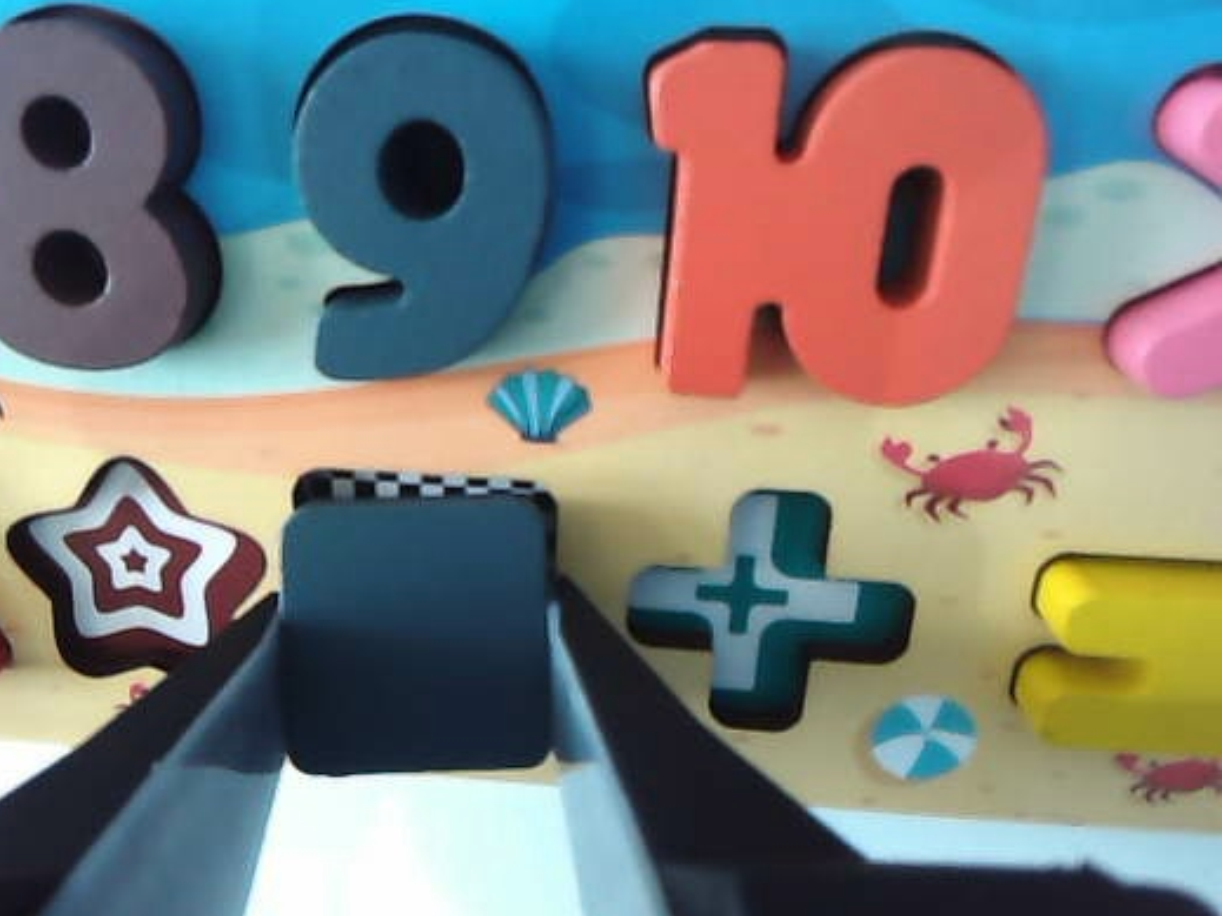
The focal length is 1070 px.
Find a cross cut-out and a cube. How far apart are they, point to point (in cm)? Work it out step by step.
Cross cut-out: at (752, 603), depth ≈ 13.7 cm
Cube: at (417, 625), depth ≈ 12.0 cm
Offset in the image plane ≈ 4.2 cm
Depth offset = 13.7 − 12.0 = 1.7 cm
Total distance = √(offset in the image plane² + depth offset²) = √(4.2² + 1.7²) = 4.5 cm
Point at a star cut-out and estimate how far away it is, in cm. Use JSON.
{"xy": [135, 563], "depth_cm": 14.3}
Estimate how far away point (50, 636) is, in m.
0.144
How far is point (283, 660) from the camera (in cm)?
11.9
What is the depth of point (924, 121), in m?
0.104
